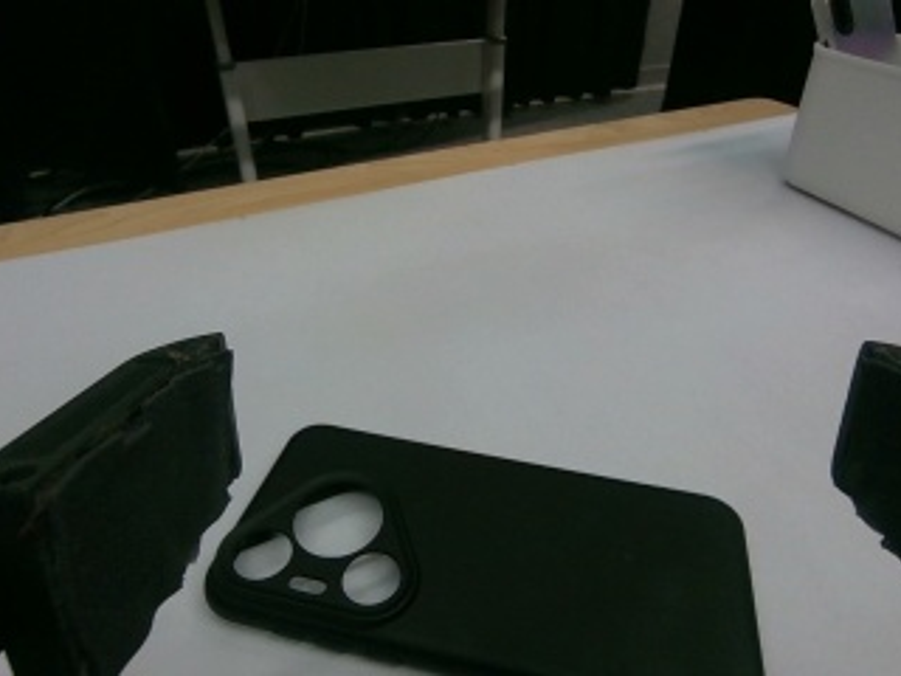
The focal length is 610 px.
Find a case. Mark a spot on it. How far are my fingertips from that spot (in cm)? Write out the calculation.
Where the fingertips would meet: at (530, 379), depth ≈ 11.4 cm
Case: at (502, 564), depth ≈ 19.0 cm
Ahead = object depth - fingertip depth = 19.0 - 11.4 = 7.6 cm
Right of the fingertips ≈ -0.2 cm
Down from the fingertips ≈ 6.3 cm
Total distance = sqrt(ahead^2 + right^2 + down^2) = sqrt(7.6^2 + (-0.2)^2 + 6.3^2) = 9.9 cm
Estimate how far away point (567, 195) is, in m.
0.424
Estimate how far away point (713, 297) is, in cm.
33.2
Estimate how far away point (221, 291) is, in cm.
32.0
